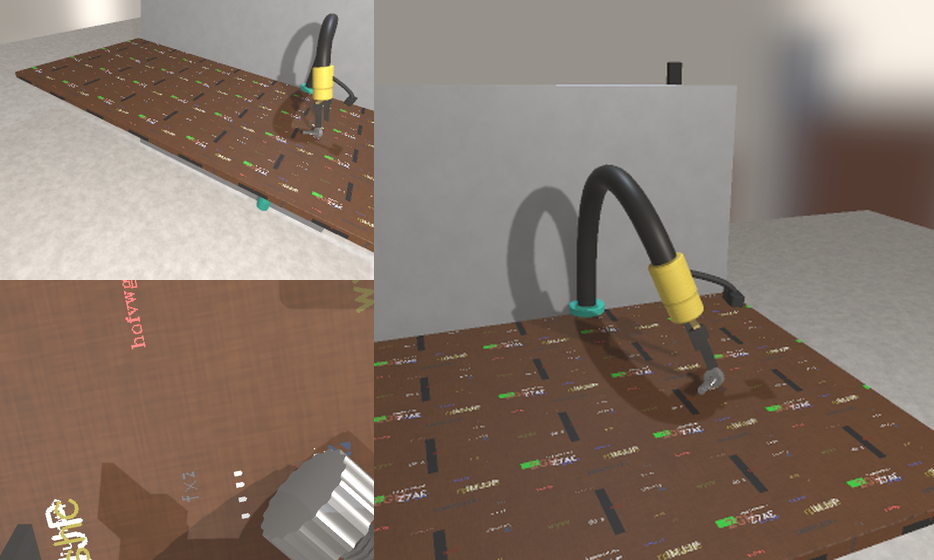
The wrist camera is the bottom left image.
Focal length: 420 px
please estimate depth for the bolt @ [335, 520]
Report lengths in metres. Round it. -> 0.12 m.
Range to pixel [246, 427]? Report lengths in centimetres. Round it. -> Roughly 16 cm from the viewpoint.
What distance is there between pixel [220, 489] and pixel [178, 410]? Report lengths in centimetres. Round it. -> They're about 3 cm apart.
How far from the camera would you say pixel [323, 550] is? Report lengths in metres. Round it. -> 0.12 m or so.
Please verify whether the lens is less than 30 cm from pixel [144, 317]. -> Yep
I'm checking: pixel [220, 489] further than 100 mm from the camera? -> Yep
